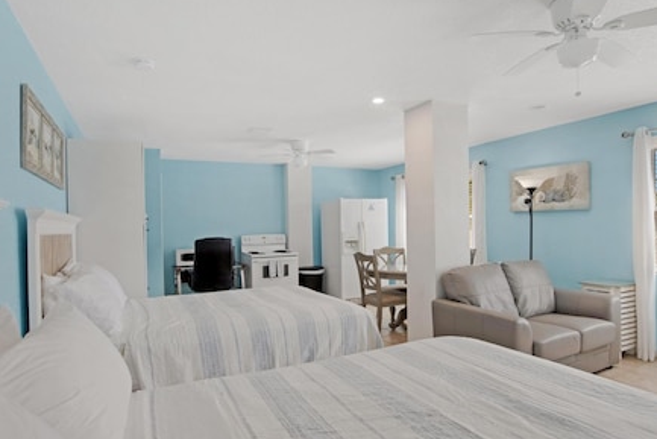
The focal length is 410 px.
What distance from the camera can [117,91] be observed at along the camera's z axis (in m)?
3.29

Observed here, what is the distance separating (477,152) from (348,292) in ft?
9.74

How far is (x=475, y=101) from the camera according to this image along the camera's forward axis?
3.67 metres

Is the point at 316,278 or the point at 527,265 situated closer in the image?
the point at 527,265

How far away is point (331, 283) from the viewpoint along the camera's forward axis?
6.93 meters

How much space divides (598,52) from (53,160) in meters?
3.42

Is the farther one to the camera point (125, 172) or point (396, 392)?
point (125, 172)

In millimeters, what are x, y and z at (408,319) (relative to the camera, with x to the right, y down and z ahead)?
(780, 972, 3876)

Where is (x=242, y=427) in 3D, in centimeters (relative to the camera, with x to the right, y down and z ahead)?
(-26, 64, 123)

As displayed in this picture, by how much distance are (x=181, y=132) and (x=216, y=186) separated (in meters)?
2.01

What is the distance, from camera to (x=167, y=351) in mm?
2197

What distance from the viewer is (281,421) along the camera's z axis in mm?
1267

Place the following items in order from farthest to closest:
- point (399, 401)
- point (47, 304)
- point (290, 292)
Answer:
point (290, 292) → point (47, 304) → point (399, 401)

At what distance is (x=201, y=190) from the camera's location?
21.7 ft

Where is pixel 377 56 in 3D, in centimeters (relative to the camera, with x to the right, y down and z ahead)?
(32, -106, 268)

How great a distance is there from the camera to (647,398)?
52.1 inches

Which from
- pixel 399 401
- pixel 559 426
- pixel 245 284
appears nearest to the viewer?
pixel 559 426

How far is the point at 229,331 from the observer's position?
2.41 meters

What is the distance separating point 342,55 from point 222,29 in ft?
2.51

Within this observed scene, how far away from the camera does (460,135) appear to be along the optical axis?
371 cm

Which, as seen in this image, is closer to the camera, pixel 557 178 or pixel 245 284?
pixel 557 178

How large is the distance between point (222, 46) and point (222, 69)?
372mm

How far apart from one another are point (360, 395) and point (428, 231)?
7.84 feet
